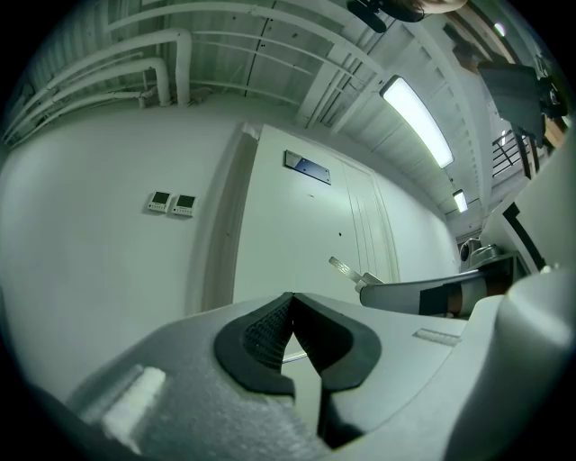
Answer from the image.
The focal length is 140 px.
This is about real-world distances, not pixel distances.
the point at [332, 145] distance from the point at [350, 149] ... 23.3 centimeters.
the point at [248, 160] distance from the point at [238, 183] ... 14.8 centimeters.
the point at [211, 131] distance from the point at [216, 158] ... 21.8 centimeters.
the point at [248, 160] z-depth ... 60.1 centimeters.
